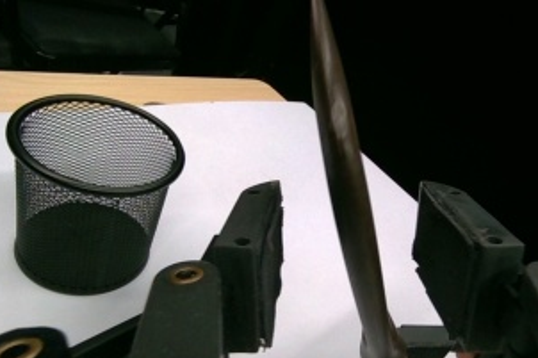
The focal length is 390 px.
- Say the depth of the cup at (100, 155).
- 0.262 metres
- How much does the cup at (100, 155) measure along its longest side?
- 0.128 metres
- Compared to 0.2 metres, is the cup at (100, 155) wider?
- no
